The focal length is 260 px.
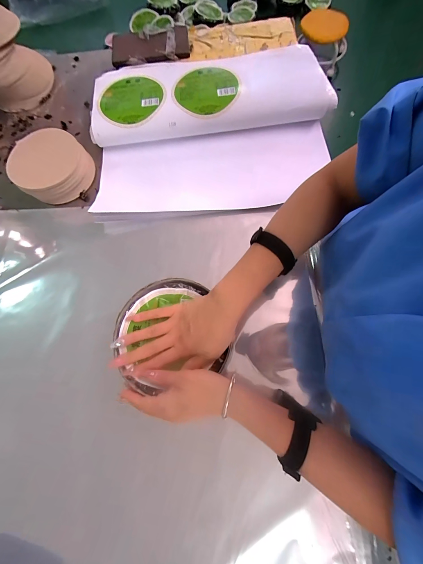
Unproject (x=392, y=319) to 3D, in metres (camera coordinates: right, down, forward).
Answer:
(0.157, 0.032, 0.212)

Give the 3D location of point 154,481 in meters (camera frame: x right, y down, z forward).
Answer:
(-0.082, 0.297, 0.405)

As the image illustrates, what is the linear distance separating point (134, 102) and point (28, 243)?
0.356 m

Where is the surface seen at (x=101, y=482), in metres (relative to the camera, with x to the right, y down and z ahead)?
(-0.161, 0.298, 0.410)

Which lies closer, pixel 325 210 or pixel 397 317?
pixel 397 317

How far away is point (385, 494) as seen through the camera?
0.853 ft

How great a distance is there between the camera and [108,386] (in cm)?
48.0

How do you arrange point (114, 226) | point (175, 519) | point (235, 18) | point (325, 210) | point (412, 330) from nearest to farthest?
point (412, 330) < point (325, 210) < point (175, 519) < point (114, 226) < point (235, 18)

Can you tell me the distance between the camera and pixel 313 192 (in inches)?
13.44

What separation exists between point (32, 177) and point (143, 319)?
1.178 feet

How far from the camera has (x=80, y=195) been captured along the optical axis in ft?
1.788

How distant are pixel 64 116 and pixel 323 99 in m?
0.592

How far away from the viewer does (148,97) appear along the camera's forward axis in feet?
1.747

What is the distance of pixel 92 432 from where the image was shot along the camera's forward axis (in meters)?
0.449

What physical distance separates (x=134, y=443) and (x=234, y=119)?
0.629 meters

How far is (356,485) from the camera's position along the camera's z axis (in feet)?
0.889

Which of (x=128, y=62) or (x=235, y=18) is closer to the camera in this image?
(x=128, y=62)

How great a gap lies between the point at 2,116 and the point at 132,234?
46.6 centimetres

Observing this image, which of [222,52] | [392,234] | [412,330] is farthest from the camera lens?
[222,52]

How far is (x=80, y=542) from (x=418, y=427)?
1.504 ft

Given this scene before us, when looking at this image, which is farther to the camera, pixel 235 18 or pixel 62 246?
pixel 235 18

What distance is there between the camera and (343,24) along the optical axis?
111.1cm

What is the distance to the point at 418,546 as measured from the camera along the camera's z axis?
0.719ft
